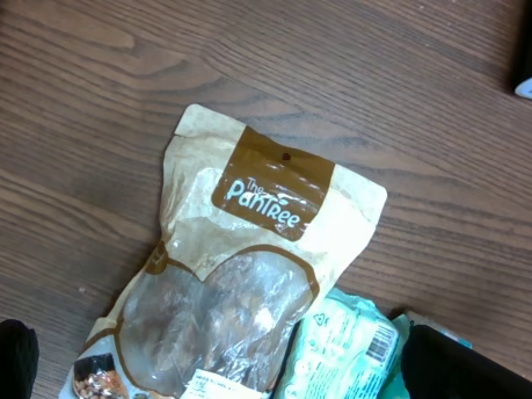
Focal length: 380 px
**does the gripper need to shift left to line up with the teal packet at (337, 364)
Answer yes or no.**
No.

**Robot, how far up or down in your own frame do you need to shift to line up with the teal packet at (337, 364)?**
147 mm down.

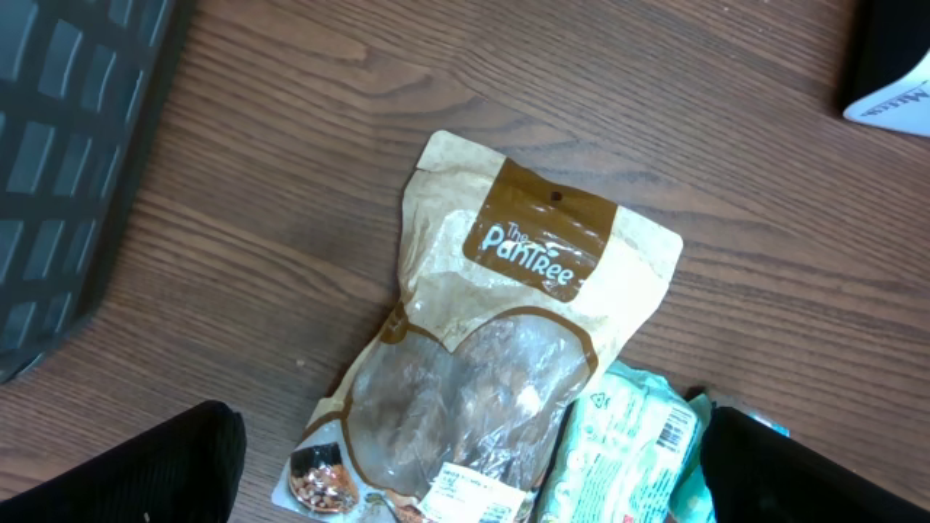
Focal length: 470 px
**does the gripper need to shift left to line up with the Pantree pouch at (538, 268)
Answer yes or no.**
No.

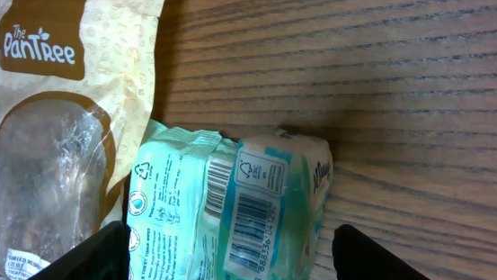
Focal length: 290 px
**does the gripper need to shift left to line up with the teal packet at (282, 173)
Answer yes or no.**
No.

